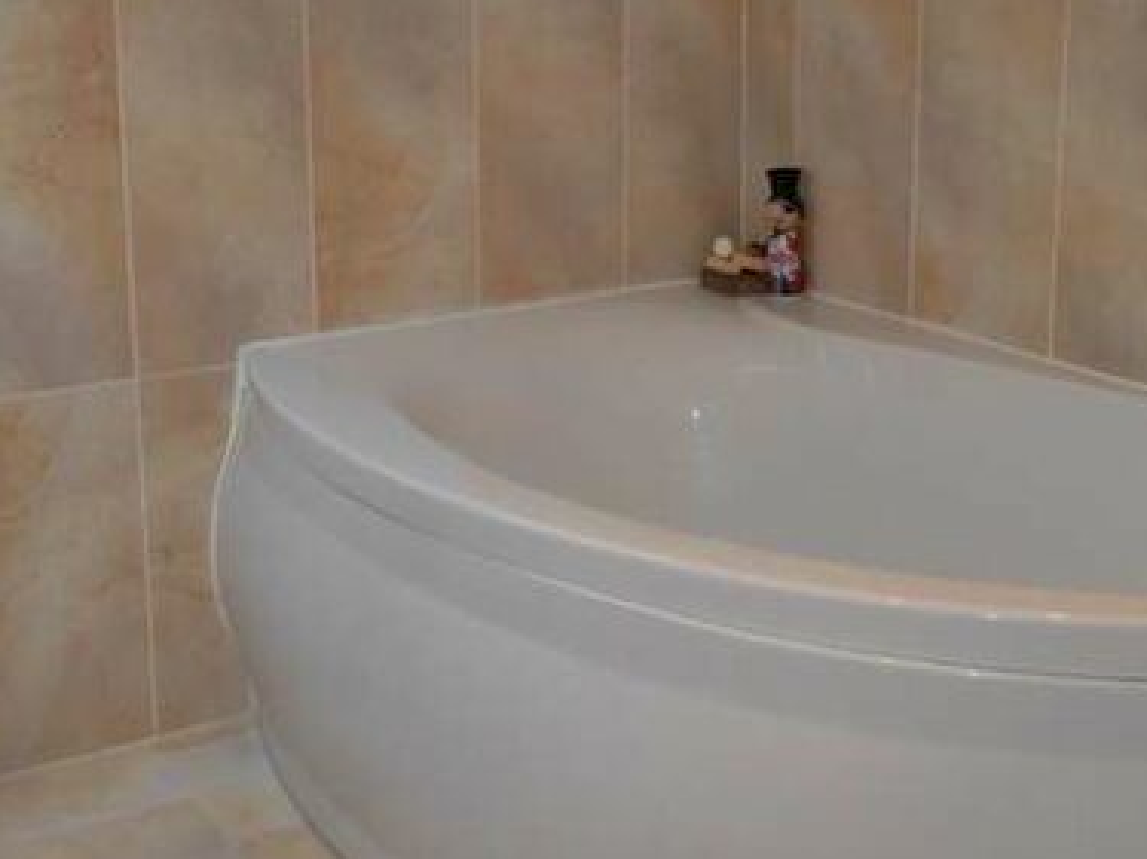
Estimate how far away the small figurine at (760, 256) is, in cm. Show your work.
Endpoints: (779, 165), (779, 295)
Real size ≈ 22.8 cm
Size in the image = 295 - 165 = 130 px
Focal length ≈ 1730 px
Distance from the camera = focal length × real size / size in the image = 1730 × 22.8 / 130 = 303.4 cm
